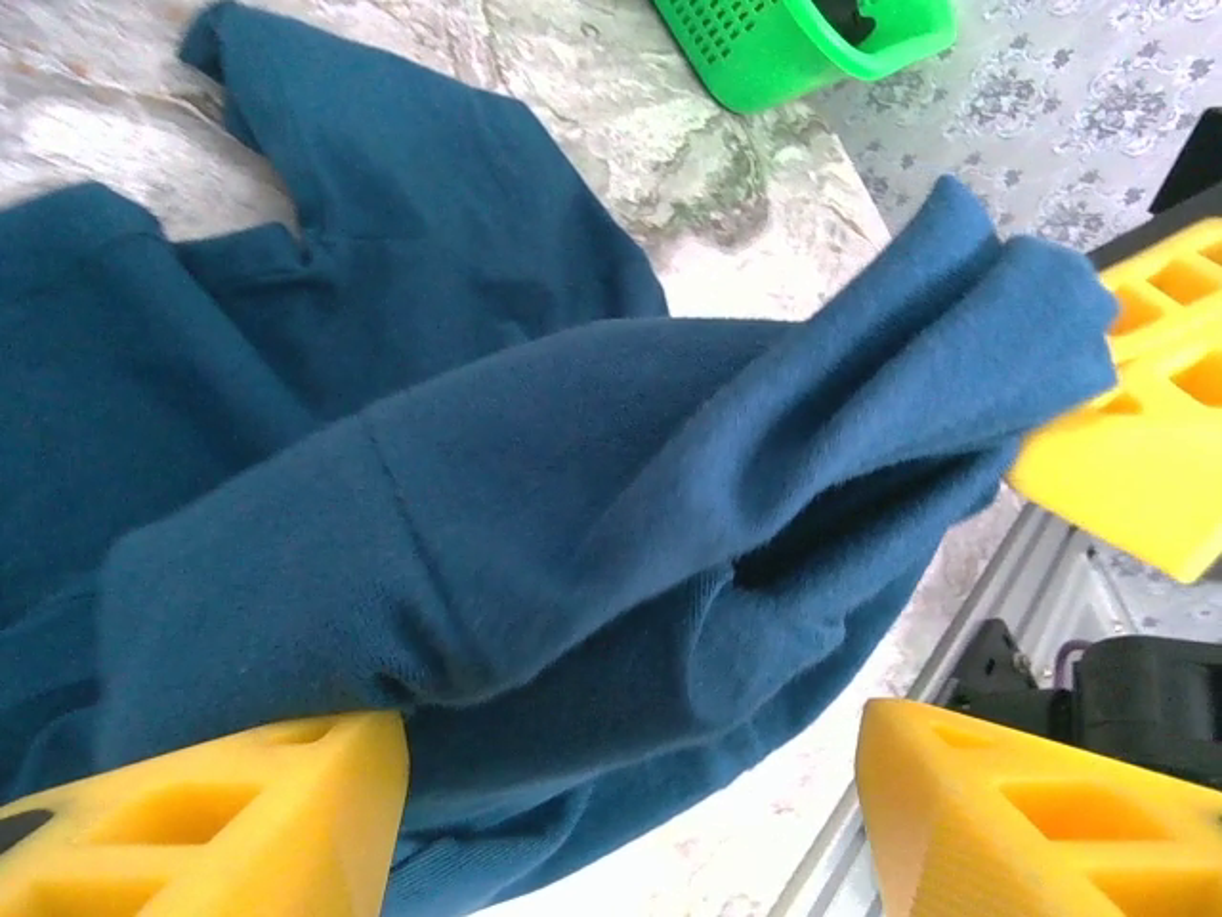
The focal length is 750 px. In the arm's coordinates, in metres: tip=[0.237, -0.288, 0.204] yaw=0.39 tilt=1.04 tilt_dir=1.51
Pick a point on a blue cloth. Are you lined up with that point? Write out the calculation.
Blue cloth: at (350, 467)
Where the gripper would land if lowered vertically: (599, 745)
Offset right in the picture ≈ -0.035 m
Offset up in the picture ≈ 0.034 m
Picture right, in the arm's axes = (cos(yaw), sin(yaw)) = (cos(0.39), sin(0.39)) = (0.925, 0.380)
Picture up, in the arm's axes = (-sin(yaw), cos(yaw)) = (-0.380, 0.925)
Move = offset right * picture right + offset up * picture up = -0.035 * (0.925, 0.380) + 0.034 * (-0.380, 0.925) = (-0.045, 0.018) m
Goal = tip + move = (0.237, -0.288) + (-0.045, 0.018) = (0.192, -0.270) m
Distance to move = sqrt((-0.045)^2 + 0.018^2) = 0.048 m
Lined up (within 0.02 m)? 0.048 >= 0.02, so no
